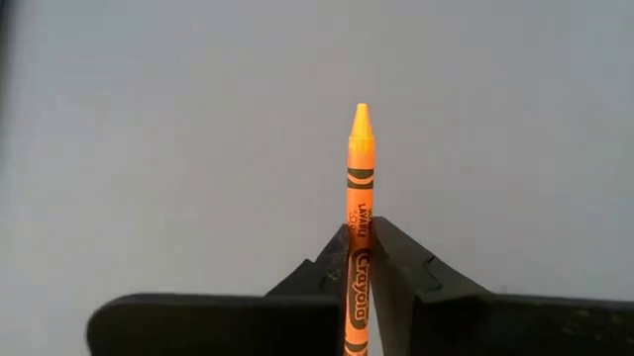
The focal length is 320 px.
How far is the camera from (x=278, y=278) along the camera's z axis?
203 millimetres

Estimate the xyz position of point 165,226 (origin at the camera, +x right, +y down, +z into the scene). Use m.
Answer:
(-0.113, 0.034, 0.234)

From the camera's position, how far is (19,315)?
0.258 m

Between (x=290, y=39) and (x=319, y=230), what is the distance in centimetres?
14.2

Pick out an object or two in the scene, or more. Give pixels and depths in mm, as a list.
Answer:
- orange crayon [357,212]: 99 mm

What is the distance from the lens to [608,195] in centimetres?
16.2

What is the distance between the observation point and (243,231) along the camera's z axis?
0.216 metres

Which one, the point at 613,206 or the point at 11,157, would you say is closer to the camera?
the point at 613,206

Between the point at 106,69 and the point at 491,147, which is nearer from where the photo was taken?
the point at 491,147

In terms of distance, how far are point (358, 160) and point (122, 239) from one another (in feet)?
0.737

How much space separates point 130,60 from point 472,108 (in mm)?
280

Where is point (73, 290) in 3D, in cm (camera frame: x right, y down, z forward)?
(-19.2, 8.5, 24.7)

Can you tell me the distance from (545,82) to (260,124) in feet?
0.585

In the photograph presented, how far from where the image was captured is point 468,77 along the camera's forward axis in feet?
0.635

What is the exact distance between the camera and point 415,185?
0.190 metres

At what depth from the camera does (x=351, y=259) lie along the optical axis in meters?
0.095

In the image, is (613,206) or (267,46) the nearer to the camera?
(613,206)

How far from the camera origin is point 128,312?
35 mm
